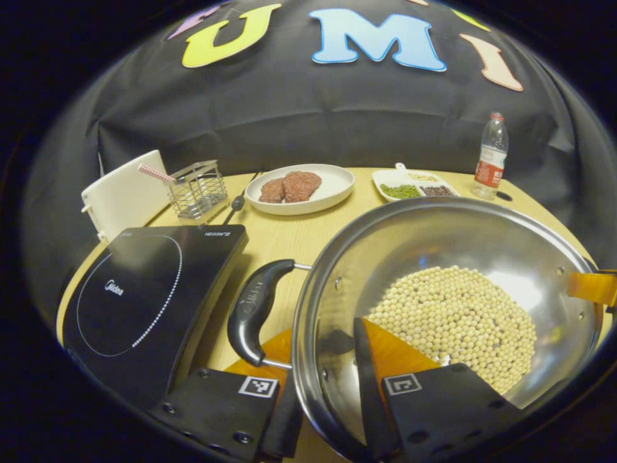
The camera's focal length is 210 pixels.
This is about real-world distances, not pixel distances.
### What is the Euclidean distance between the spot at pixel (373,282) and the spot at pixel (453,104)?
about 23.3 inches

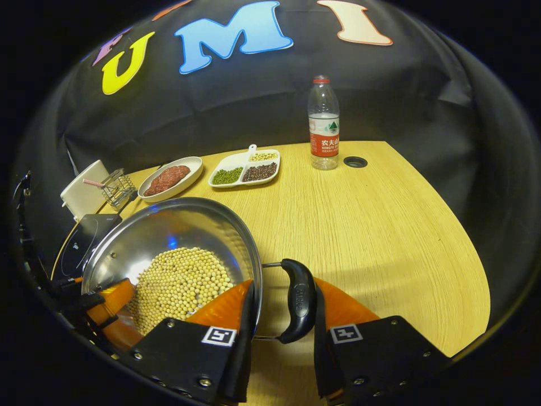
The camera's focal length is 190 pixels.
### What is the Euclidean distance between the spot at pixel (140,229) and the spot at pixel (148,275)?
about 3.3 inches

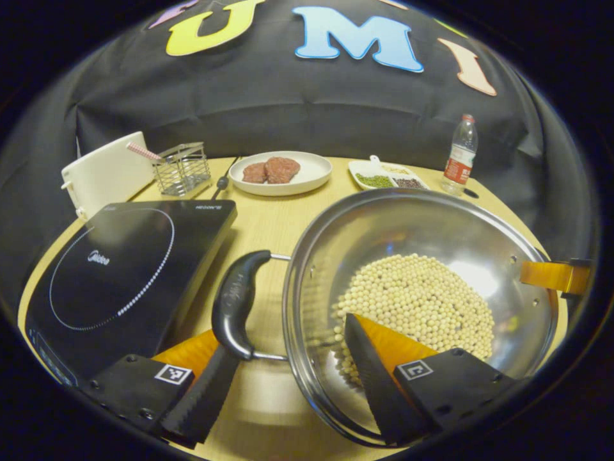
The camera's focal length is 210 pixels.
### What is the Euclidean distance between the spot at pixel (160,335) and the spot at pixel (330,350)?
about 5.3 inches

